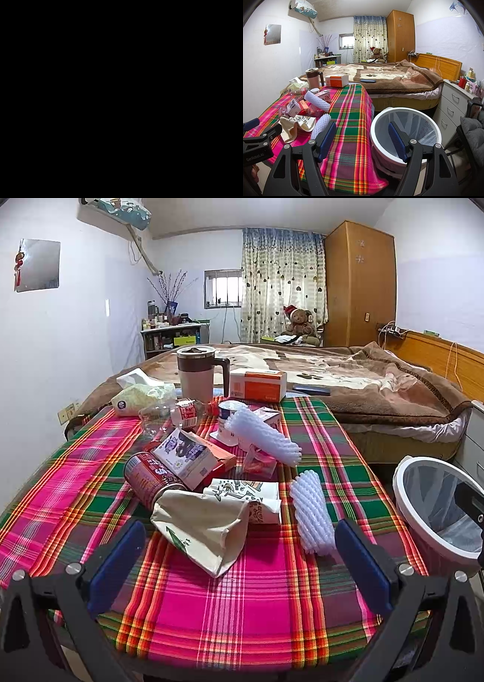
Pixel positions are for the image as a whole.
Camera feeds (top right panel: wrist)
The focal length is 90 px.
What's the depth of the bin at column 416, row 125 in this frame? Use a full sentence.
In camera coordinates, the bin at column 416, row 125 has a depth of 33 centimeters.
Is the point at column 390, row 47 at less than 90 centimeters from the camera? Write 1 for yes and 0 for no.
0
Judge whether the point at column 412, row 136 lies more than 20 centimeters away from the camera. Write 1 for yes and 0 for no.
1
